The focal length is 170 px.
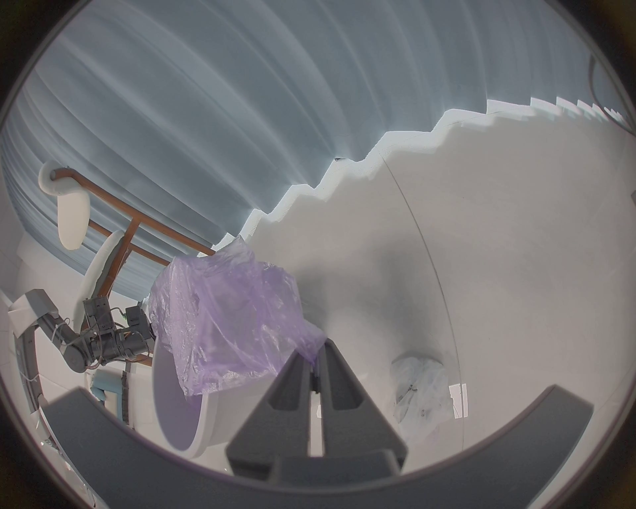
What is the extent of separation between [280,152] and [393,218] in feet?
1.110

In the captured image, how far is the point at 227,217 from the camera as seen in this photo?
61.5 cm

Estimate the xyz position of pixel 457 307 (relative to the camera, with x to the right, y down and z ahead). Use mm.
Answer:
(190, 70, 187)

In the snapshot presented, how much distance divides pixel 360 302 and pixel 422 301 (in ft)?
0.318

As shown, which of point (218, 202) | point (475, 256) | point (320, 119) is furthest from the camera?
point (218, 202)

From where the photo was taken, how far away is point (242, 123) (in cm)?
39.1

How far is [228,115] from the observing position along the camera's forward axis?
0.369 meters

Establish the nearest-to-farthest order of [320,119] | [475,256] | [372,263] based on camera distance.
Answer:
[475,256] < [372,263] < [320,119]

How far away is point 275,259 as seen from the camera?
48.6cm

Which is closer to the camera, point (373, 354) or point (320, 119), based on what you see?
point (373, 354)

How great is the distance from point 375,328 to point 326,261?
0.167 m

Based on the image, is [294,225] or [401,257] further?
[294,225]

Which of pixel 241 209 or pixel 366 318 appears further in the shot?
pixel 241 209

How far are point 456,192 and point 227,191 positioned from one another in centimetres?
69.1

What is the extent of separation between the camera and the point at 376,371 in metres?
0.211

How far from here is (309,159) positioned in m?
0.445

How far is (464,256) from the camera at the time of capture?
205 mm

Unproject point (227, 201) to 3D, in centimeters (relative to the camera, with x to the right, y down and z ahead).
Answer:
(-34.2, -20.6, 59.6)

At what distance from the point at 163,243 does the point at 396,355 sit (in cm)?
113.3

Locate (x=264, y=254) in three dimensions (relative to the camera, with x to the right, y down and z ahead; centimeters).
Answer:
(-16.6, -0.5, 53.2)

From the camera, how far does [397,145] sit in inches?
15.35

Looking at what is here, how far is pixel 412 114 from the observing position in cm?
33.2
